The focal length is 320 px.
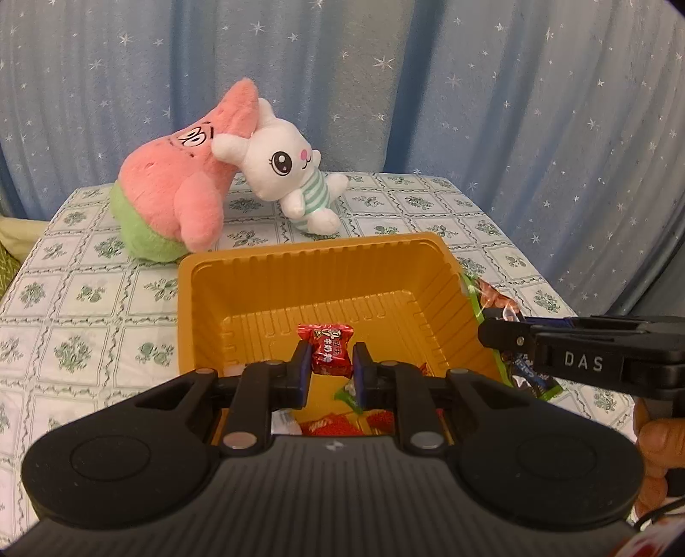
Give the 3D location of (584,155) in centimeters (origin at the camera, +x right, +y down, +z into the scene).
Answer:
(63.6, -29.4, 58.5)

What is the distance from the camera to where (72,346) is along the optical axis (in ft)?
0.80

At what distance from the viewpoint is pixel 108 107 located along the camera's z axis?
1.746 feet

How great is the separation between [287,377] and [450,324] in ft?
0.84

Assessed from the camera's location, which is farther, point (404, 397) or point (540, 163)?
point (540, 163)

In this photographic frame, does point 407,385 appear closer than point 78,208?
Yes

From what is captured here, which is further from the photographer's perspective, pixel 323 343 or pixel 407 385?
pixel 323 343

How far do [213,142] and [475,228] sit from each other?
1.420ft

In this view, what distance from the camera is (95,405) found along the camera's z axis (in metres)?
0.21

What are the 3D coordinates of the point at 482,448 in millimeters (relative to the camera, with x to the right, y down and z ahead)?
(31, 37, 54)

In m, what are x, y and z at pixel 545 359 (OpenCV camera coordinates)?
(0.105, 0.044, 0.130)

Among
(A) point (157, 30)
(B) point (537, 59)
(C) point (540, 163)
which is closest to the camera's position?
(A) point (157, 30)

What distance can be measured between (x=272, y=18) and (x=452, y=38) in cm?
36.0

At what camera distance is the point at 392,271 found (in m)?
0.35

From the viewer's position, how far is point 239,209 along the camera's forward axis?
0.46m

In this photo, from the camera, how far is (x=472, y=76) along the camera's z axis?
531 millimetres

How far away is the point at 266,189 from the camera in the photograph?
0.36 meters

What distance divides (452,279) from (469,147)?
0.48 meters

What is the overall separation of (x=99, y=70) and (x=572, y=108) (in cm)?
111.4

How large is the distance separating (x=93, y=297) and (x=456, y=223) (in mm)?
549

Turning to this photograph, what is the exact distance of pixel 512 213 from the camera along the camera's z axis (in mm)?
767

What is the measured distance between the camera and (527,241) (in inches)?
31.47

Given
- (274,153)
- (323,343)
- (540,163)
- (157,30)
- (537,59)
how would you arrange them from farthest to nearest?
(540,163), (537,59), (157,30), (274,153), (323,343)
